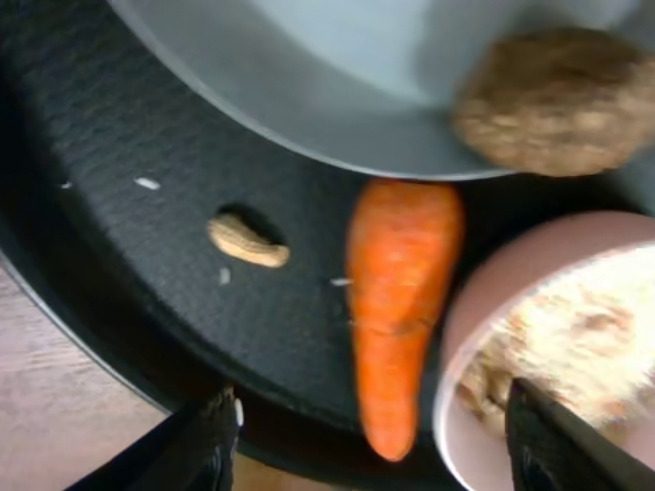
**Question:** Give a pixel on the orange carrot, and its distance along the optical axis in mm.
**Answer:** 395,322, 142 mm

